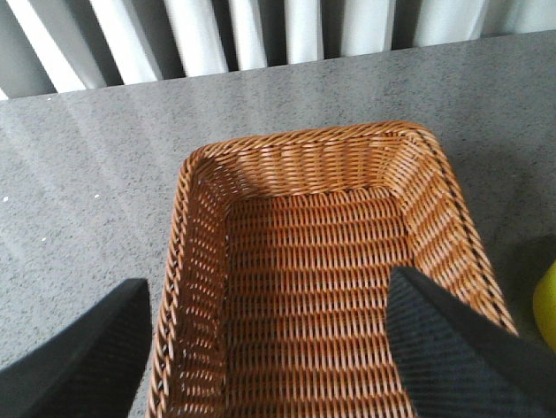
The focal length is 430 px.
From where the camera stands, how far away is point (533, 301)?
14.44 inches

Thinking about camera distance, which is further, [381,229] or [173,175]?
[173,175]

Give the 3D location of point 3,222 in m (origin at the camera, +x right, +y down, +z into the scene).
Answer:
(-0.299, 0.015, 0.480)

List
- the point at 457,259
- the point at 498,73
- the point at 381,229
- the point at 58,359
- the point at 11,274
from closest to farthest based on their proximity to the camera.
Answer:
the point at 58,359, the point at 457,259, the point at 381,229, the point at 11,274, the point at 498,73

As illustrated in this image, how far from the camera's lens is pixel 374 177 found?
441 mm

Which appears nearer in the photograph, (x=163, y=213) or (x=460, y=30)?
(x=163, y=213)

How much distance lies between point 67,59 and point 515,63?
587 millimetres

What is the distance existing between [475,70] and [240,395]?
482 mm

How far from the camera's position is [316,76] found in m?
0.586

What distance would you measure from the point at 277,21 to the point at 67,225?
363 mm

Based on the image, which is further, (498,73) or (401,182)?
(498,73)

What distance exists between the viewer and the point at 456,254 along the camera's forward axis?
34.3 cm

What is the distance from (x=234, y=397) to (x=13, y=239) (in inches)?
11.72

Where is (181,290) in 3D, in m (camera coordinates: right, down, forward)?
(-0.074, 0.063, 0.339)

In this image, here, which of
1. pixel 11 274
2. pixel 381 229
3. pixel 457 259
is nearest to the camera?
pixel 457 259

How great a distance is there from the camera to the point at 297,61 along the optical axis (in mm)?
609

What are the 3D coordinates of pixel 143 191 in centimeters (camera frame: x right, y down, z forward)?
(-15.1, -1.9, 48.7)

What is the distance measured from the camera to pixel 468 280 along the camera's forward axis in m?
0.327

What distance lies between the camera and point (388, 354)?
1.134 ft

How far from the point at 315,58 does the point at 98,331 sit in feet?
1.905

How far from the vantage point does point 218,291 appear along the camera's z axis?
15.17 inches

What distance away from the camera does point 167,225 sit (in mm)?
456

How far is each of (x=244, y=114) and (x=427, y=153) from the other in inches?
9.82
